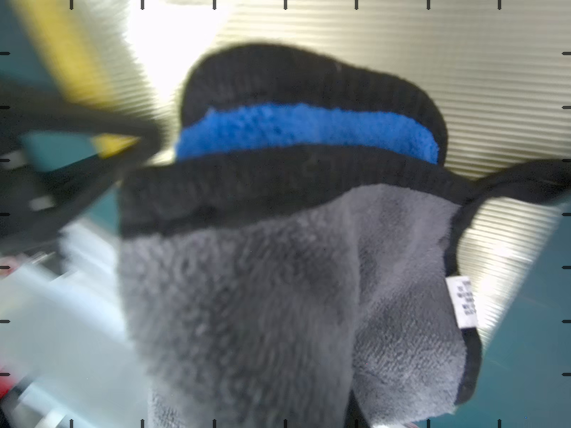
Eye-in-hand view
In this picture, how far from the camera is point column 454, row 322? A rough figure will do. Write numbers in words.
nine centimetres
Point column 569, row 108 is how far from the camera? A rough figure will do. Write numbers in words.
nine centimetres
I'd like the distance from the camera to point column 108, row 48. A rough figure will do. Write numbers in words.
fifteen centimetres
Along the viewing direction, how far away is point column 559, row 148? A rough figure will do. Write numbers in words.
ten centimetres
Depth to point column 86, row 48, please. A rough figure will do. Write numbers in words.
fifteen centimetres
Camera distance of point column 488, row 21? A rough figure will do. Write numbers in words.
nine centimetres
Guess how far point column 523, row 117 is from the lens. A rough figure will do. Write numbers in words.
ten centimetres
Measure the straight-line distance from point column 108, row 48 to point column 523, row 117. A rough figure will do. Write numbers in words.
twenty-two centimetres
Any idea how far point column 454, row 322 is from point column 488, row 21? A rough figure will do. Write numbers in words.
eleven centimetres
